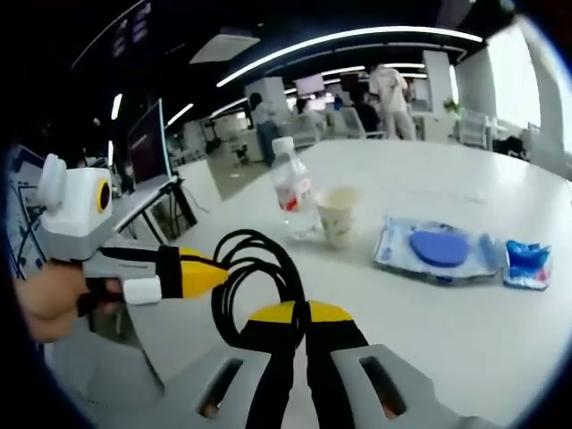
Question: How far does the point at column 214, row 140 lie from the point of view of this shot?
Answer: 5.06 metres

Question: How far does the point at column 281, row 60 lie from the point of view of this shot?
Answer: 3.99 metres

Question: How far does the point at column 142, row 188 lie from the point of view of this shot?
Answer: 0.49 metres

Question: How far does the point at column 315, row 99 lie from the point of view of this shot?
Answer: 3.03 metres

